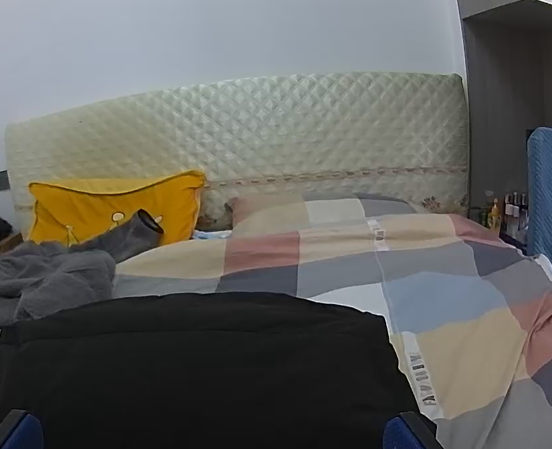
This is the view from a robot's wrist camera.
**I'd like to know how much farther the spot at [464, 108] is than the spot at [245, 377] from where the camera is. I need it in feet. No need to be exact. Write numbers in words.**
three feet

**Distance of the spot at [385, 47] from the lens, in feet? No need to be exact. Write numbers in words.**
five feet

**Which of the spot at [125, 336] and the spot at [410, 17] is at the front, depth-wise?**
the spot at [125, 336]

